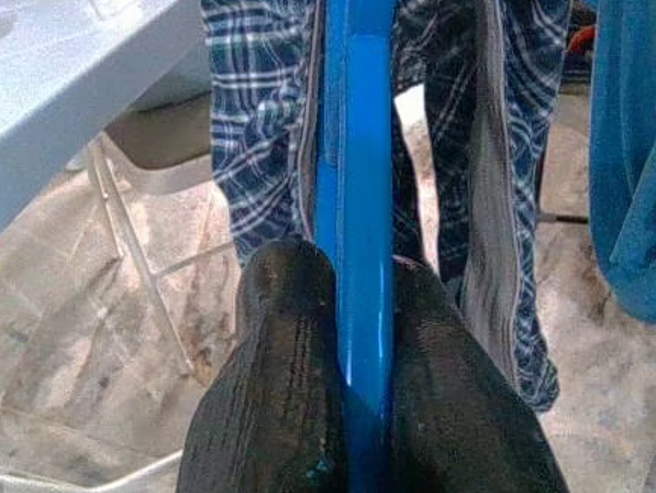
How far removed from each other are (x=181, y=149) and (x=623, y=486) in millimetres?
824

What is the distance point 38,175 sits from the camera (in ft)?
1.014

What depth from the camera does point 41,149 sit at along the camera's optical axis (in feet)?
1.025

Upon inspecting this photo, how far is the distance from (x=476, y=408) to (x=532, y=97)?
0.458 feet

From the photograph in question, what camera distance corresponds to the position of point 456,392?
65 mm

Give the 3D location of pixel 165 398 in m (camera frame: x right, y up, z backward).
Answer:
(-0.281, -0.262, -1.045)

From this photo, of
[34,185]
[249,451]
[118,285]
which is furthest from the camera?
[118,285]

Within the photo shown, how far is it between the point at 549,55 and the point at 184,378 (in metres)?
0.997

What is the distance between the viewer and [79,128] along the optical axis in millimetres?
342

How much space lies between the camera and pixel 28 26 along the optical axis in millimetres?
430

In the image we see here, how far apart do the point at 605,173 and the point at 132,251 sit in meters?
0.810

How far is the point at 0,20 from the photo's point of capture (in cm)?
44.7

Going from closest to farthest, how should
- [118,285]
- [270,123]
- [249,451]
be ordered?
[249,451] → [270,123] → [118,285]

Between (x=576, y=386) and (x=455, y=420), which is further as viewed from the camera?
(x=576, y=386)

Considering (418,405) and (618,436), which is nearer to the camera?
(418,405)

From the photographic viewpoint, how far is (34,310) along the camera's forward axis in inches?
48.21

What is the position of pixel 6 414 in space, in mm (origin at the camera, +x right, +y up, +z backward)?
(-555, -291, -1027)

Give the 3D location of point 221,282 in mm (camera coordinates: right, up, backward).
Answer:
(-222, -76, -1266)

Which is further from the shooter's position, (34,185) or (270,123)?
(34,185)

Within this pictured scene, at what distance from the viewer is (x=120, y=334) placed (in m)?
1.162

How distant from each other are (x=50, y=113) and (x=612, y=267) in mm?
940

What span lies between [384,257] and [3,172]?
0.887 ft

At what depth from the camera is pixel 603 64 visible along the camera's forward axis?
0.938 metres
